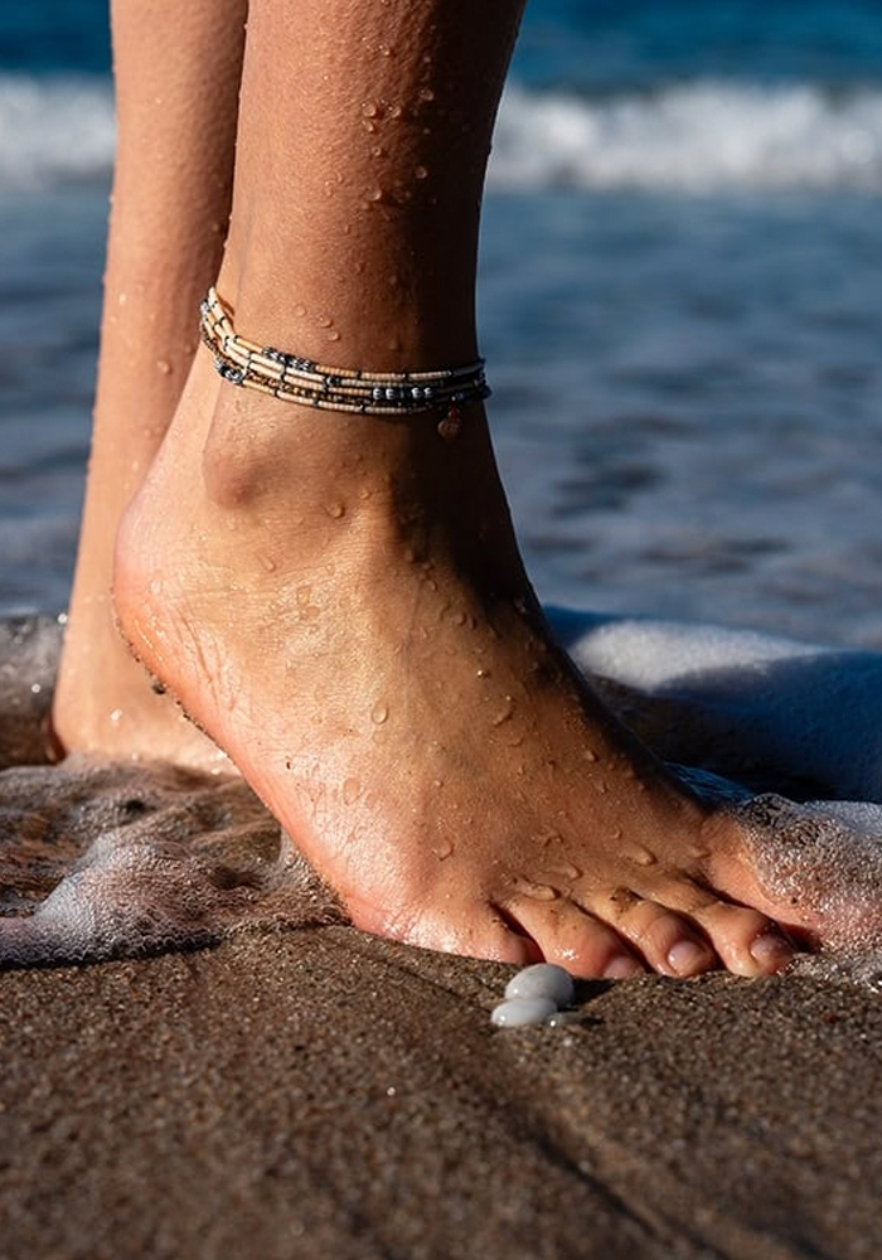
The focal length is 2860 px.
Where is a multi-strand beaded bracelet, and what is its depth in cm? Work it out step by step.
Pixel: (337, 379)
Endpoints: (206, 344), (485, 397)
Apparent size = √((485 − 206)² + (397 − 344)²) = 284 px
Physical size ≈ 7.3 cm
Distance from the camera = focal length × physical size ÷ apparent size = 2860 × 7.3 ÷ 284 = 73.5 cm
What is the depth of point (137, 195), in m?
0.874
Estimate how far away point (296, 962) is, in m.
0.687
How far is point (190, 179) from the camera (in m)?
0.862
